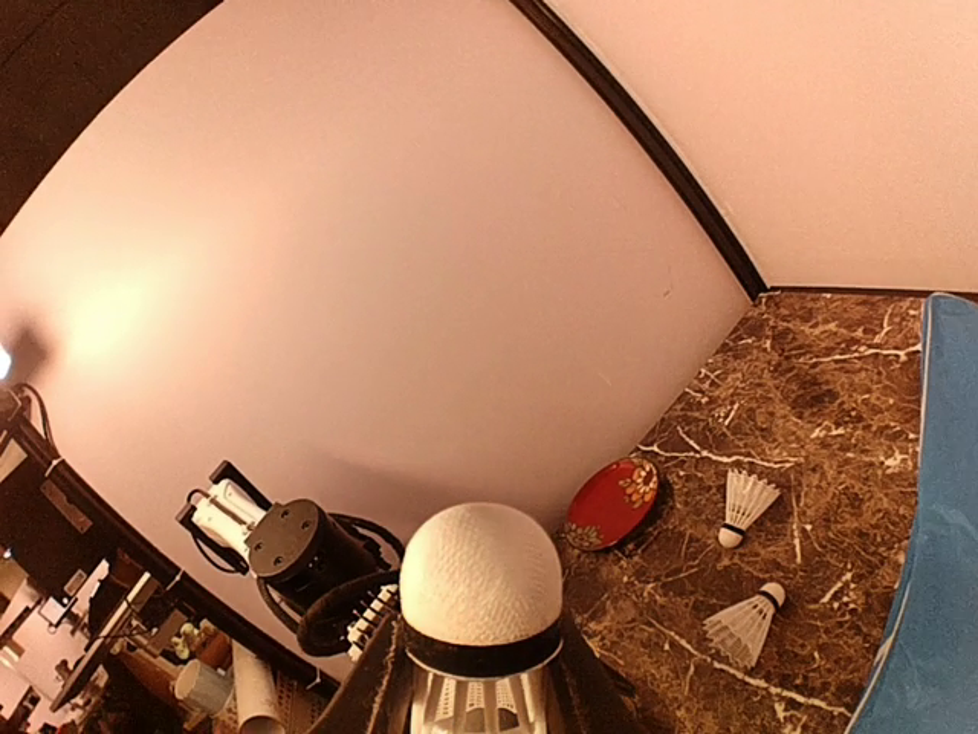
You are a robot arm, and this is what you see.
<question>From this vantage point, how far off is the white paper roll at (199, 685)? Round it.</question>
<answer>67 cm</answer>
